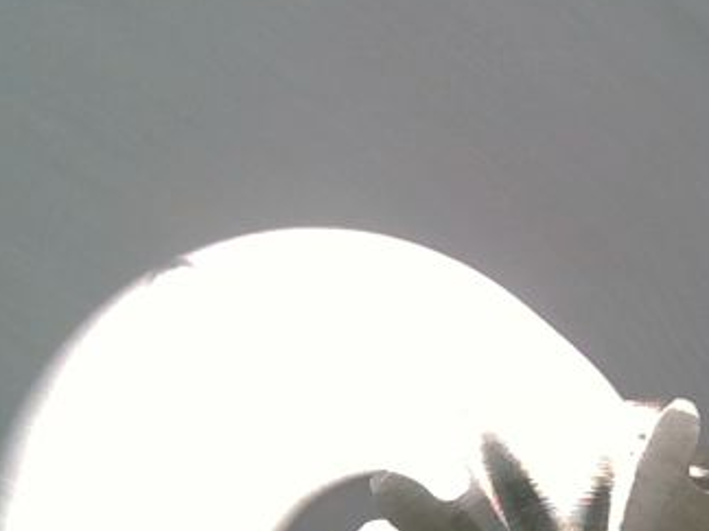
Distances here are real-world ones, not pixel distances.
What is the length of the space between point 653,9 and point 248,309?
0.130 meters

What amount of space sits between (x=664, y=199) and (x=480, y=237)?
4.8 cm

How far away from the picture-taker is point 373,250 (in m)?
0.203

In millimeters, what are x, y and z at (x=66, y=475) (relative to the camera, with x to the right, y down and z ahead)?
(-61, 45, 189)

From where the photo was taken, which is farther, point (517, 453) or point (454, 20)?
point (454, 20)

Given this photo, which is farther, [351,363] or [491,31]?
[491,31]

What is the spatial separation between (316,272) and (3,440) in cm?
7.7

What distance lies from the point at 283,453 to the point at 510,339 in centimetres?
5.8

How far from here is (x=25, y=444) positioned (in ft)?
0.630

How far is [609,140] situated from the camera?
210mm

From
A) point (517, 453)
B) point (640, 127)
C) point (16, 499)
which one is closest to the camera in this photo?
point (517, 453)

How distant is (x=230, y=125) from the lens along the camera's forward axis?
212 millimetres

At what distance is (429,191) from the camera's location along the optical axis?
209 millimetres

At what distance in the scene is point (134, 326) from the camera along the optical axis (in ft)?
0.649

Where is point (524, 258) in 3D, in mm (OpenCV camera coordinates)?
(42, -2, 205)

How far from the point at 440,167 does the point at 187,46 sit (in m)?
0.067

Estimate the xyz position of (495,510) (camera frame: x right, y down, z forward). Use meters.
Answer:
(0.012, 0.022, 0.072)

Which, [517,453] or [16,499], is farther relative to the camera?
[16,499]

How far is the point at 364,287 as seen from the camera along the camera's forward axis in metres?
0.199

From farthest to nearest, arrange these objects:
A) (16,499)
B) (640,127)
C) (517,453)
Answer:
1. (640,127)
2. (16,499)
3. (517,453)

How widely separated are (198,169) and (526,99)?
0.269ft

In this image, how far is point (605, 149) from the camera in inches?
8.27

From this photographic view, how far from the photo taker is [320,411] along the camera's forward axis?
0.627ft
